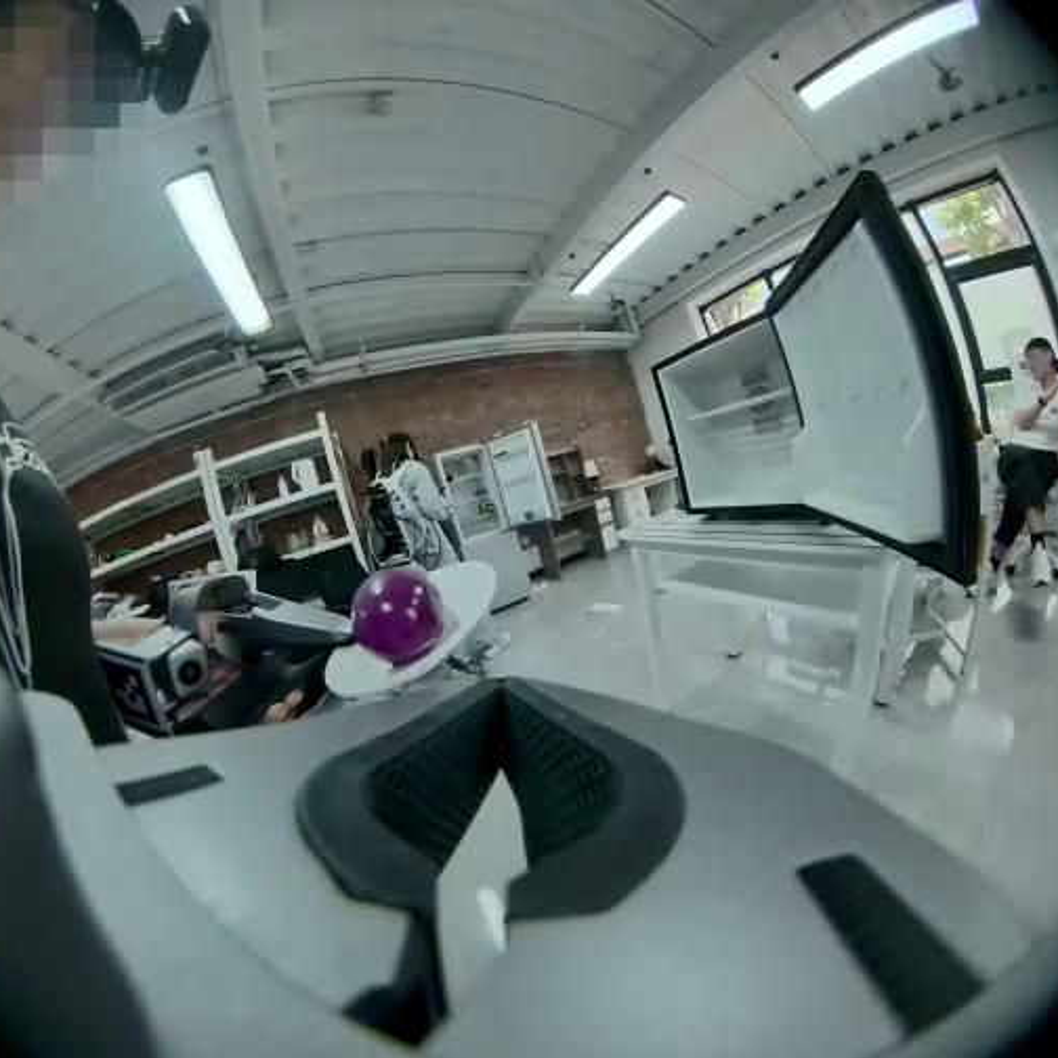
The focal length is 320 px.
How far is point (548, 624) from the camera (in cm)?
229.1
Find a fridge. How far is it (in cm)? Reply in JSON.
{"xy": [498, 483], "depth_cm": 276.9}
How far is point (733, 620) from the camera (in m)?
1.291
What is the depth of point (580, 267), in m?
2.604
